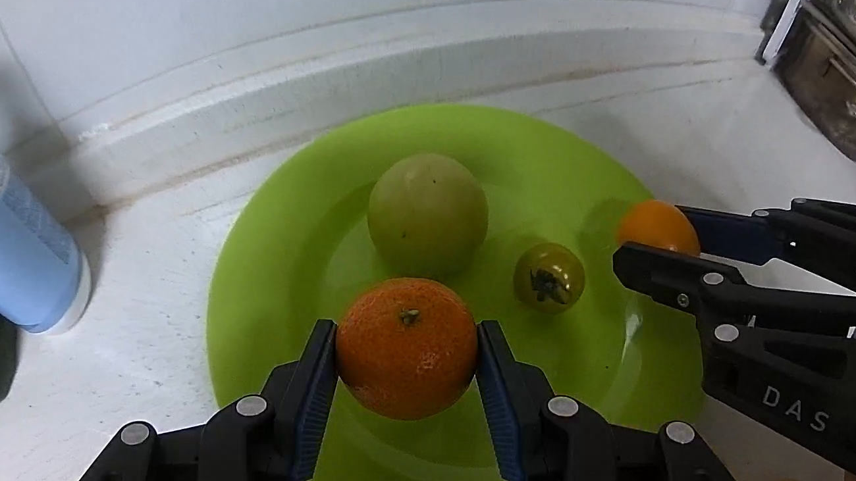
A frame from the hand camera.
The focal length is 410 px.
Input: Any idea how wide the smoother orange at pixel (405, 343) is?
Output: 3.8 cm
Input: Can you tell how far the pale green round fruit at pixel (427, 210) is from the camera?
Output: 15.0 cm
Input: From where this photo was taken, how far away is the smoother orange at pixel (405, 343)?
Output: 9.8 cm
